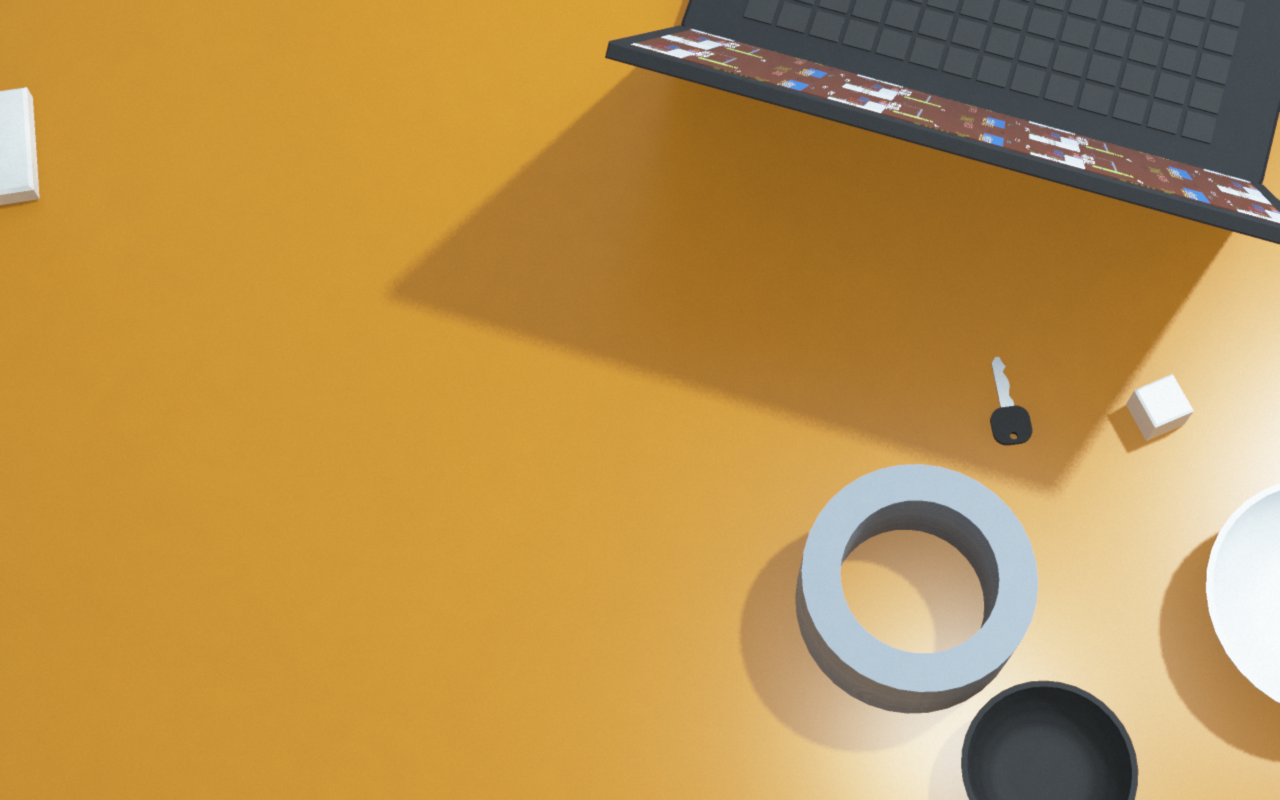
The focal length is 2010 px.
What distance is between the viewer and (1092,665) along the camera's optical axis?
0.995 m

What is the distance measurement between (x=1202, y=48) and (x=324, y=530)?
544 mm

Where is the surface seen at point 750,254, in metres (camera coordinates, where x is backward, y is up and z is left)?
(-1.077, 0.078, -0.059)

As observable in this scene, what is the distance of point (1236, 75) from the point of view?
1.100m

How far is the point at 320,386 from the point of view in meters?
1.052

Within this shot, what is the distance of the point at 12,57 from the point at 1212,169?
0.663 metres

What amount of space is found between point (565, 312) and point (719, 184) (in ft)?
0.367

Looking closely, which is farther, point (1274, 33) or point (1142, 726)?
point (1274, 33)

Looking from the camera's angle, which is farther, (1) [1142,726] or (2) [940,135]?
(1) [1142,726]

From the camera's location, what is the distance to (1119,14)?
3.654ft

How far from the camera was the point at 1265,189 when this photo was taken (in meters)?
1.051

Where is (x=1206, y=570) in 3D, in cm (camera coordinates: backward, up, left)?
(-101.2, -8.6, -28.5)

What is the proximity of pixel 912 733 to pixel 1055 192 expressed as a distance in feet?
1.013

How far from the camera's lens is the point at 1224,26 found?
1112mm

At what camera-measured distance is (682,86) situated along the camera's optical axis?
3.656 feet

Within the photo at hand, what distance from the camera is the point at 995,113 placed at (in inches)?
42.32

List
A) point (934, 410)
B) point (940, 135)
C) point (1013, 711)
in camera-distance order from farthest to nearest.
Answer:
point (934, 410)
point (1013, 711)
point (940, 135)
